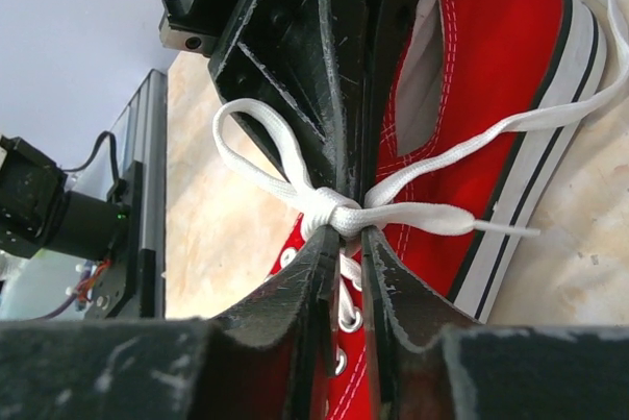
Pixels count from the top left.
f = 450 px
Compared with the jaws, the red canvas shoe seen at 502,65 is off to the right.
In the pointing direction, the distance still to close between the jaws and the red canvas shoe seen at 502,65 is 4.8 centimeters.
Centering the tool tip on the white shoelace seen at 328,208 calls for a sideways translation of 0.6 centimeters left.
